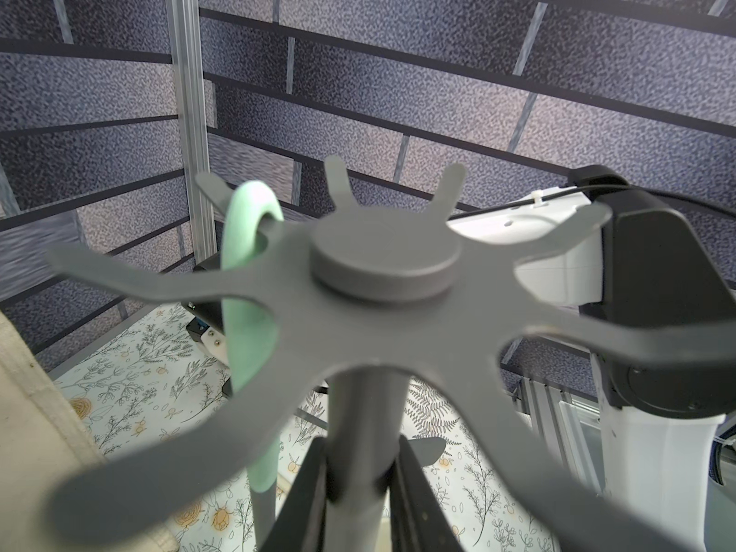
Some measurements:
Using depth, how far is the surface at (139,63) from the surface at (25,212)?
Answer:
25.7 centimetres
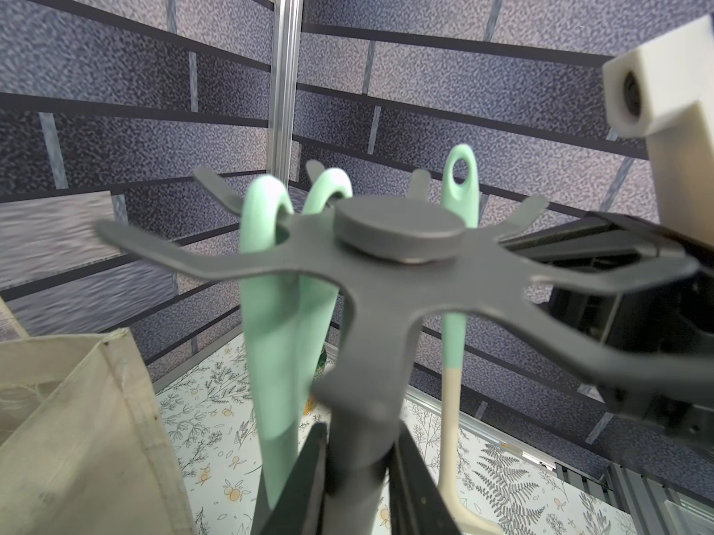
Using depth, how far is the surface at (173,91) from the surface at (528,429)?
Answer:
77.8 centimetres
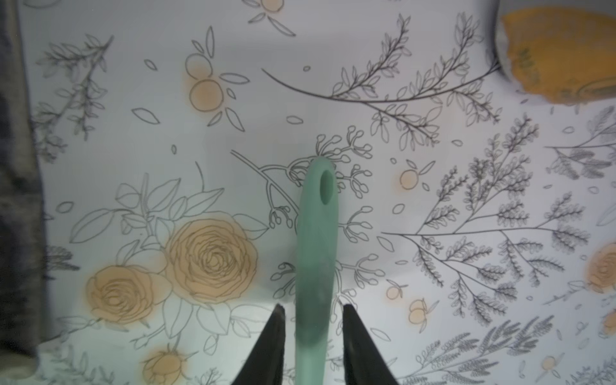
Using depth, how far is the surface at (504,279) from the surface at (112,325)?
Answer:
20.1 centimetres
